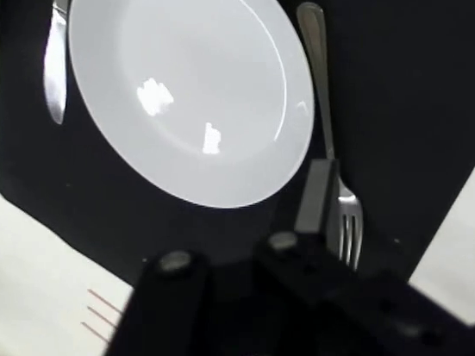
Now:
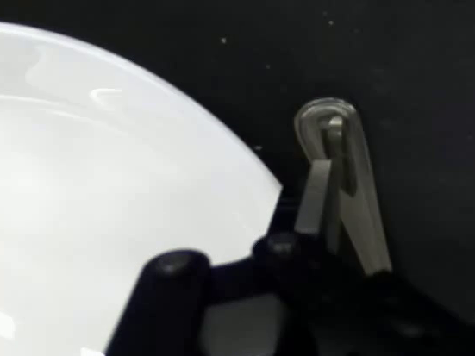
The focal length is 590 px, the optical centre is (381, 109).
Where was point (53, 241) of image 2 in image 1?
[187, 40]
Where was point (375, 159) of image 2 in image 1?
[329, 35]
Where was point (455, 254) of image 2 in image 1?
[358, 88]
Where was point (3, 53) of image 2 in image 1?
out of view
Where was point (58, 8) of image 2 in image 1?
out of view
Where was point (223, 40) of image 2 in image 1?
out of view
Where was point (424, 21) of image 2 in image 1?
out of view
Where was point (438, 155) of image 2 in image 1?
[356, 40]
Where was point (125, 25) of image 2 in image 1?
out of view
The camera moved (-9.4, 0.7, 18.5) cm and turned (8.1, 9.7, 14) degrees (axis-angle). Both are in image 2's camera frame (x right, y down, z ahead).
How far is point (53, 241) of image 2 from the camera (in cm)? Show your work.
In image 1: (187, 40)
Lens distortion: small
Corrected for the turn = (187, 40) rotated by (-8.1, -9.7, -14) degrees = (68, 186)
Parallax in y = 186 − 241 = -55 px
Pixels from centre = 186 − 109 = 77 px
Depth = (focal length × move down − pixels from centre × move ahead) ÷ parallax = (590 × 0.7 − 77 × 18.5) ÷ (-55) = (413 − 1424.5) ÷ (-55) = -1011.5 ÷ (-55) = 18.4 cm
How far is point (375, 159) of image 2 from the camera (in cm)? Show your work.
In image 1: (329, 35)
Lens distortion: small
Corrected for the turn = (329, 35) rotated by (-8.1, -9.7, -14) degrees = (221, 145)
Parallax in x = 221 − 375 = -154 px
Pixels from centre = 221 − 381 = -160 px
Depth = (focal length × move right − pixels from centre × move ahead) ÷ parallax = (590 × (-9.4) − (-160) × 18.5) ÷ (-154) = (-5546 − (-2960)) ÷ (-154) = -2586 ÷ (-154) = 16.8 cm
